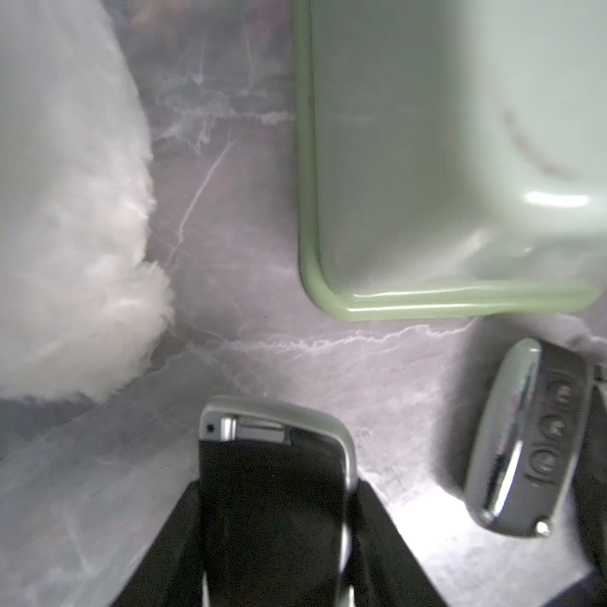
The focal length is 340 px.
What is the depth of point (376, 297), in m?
0.123
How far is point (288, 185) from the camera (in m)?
0.133
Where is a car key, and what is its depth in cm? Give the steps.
Location: (534, 418)
Opposite edges: (502, 533), (555, 345)
Size in the image = √((555 − 502)² + (533 − 345)²) = 195 px
True size ≈ 6.4 cm
Distance = focal length × true size ÷ size in the image = 340 × 6.4 ÷ 195 = 11.2 cm
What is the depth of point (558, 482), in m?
0.118
